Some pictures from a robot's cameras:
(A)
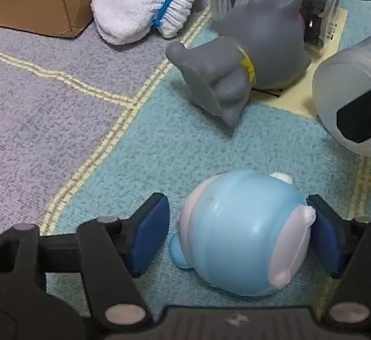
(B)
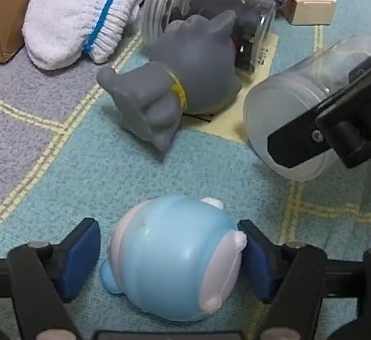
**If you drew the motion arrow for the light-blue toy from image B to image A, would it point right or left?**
right

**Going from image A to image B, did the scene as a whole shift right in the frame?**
no

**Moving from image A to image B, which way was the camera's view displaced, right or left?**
right

